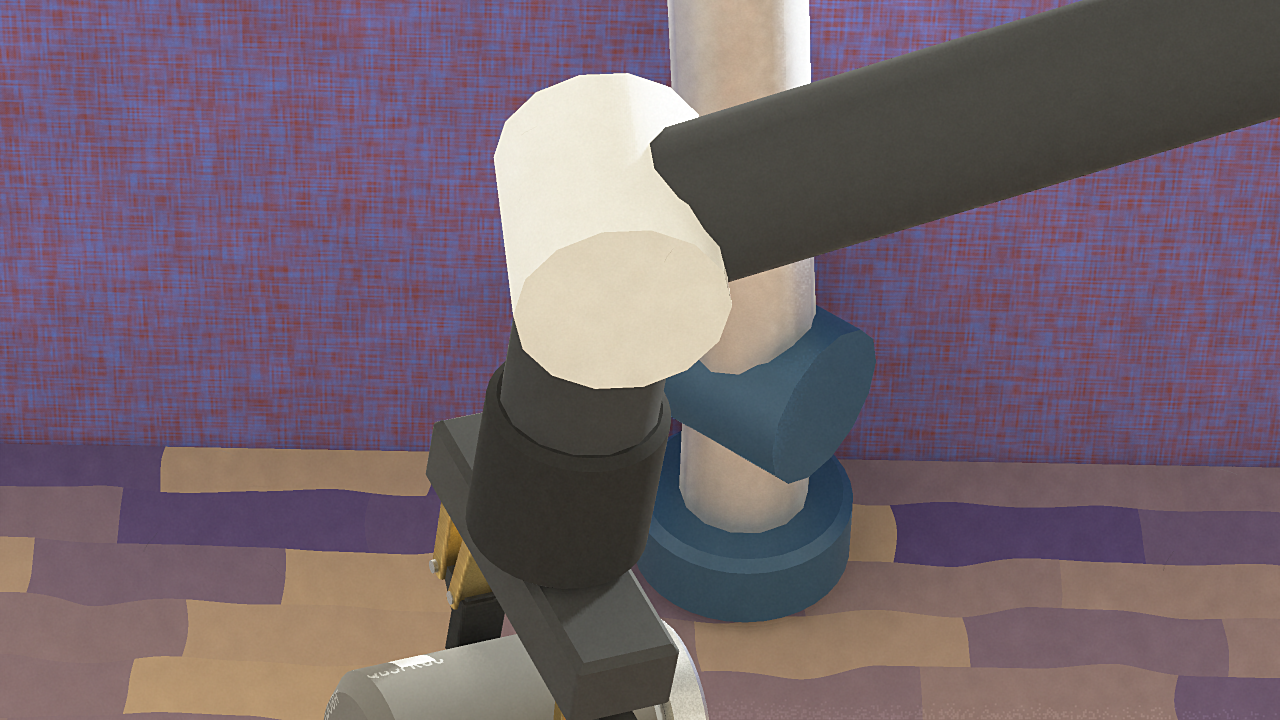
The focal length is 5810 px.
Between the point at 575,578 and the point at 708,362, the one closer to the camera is the point at 575,578.
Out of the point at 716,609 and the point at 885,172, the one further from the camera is the point at 716,609.
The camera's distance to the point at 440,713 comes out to 6.1 feet.
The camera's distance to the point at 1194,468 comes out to 7.6 feet.
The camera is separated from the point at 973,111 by 5.6 feet.
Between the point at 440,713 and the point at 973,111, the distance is 0.9 feet.
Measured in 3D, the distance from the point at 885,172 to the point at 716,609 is 1.8 feet.
